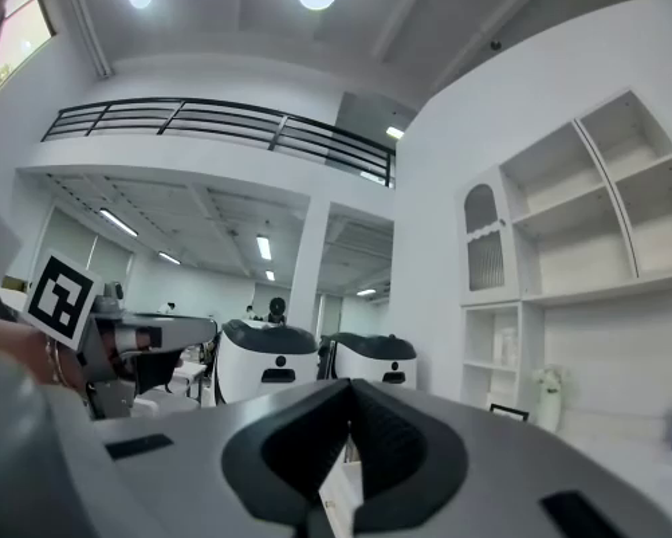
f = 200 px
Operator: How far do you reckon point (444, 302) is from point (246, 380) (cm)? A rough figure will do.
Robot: 126 cm
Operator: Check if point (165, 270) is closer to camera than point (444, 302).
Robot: no
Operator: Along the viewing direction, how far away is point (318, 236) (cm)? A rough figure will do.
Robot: 197 cm
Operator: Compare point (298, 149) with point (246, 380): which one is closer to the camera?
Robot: point (246, 380)
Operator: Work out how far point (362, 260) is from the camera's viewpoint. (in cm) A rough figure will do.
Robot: 441 cm
